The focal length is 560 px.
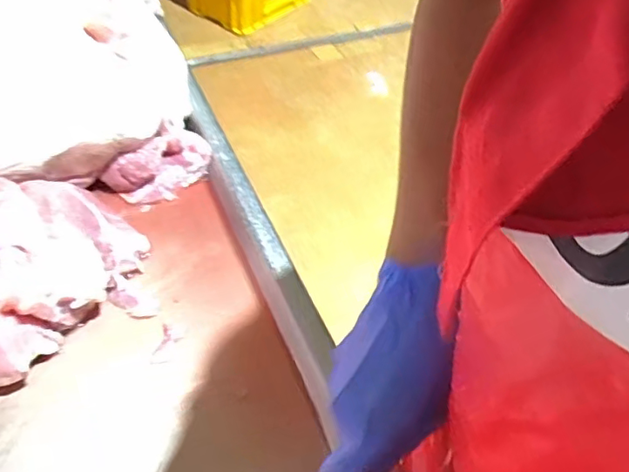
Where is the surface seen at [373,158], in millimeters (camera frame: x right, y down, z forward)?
(209, -274, 2004)

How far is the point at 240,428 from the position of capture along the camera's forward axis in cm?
49.0

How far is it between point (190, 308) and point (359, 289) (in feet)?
3.567

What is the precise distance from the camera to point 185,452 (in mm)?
468

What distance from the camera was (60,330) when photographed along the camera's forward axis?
0.514 m

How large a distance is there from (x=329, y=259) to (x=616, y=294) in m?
1.515

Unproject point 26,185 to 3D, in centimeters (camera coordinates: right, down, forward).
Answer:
(-28.3, -4.9, 55.3)

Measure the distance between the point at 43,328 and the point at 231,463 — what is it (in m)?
0.204

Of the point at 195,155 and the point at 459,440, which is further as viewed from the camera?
the point at 195,155

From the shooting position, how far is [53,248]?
513 millimetres

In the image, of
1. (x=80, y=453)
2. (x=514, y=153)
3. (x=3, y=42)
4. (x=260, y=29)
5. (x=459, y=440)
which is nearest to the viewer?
(x=514, y=153)

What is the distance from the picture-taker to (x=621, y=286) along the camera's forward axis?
152mm

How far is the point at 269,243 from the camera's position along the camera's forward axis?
0.592 m

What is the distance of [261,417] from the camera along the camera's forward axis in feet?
1.642

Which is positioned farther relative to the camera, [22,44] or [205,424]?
[22,44]

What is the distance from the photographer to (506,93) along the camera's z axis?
14.0cm

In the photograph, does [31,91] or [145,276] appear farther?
[31,91]

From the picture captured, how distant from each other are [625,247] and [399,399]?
0.220 meters

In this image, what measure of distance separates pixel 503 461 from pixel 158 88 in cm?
60.3

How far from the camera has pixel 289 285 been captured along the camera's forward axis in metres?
0.544

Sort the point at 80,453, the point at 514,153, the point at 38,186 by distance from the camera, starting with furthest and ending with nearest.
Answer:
the point at 38,186 > the point at 80,453 > the point at 514,153

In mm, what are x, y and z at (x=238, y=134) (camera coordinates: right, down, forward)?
(-270, -360, 2000)

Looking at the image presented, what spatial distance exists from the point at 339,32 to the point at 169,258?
2204 mm
